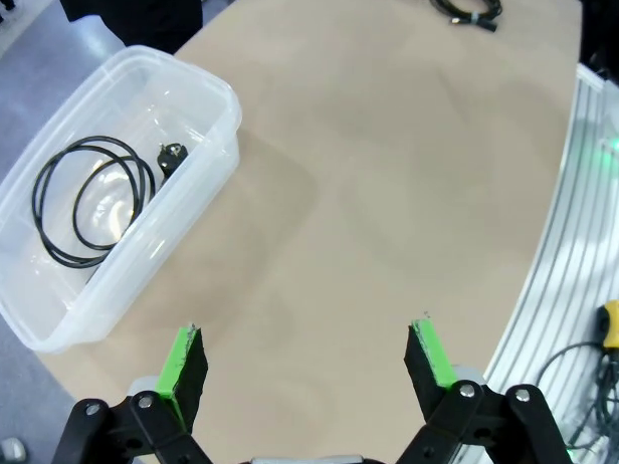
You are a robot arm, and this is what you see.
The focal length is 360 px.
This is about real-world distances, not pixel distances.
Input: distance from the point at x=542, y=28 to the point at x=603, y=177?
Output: roughly 33.1 cm
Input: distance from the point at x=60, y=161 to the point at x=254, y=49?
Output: roughly 32.3 cm
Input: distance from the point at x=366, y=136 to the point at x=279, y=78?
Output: roughly 15.2 cm
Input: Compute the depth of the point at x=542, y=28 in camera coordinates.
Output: roughly 53.0 cm
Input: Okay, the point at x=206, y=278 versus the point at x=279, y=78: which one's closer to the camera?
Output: the point at x=206, y=278
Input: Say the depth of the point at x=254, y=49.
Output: roughly 50.6 cm
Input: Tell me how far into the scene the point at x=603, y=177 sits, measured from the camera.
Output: roughly 58.4 cm
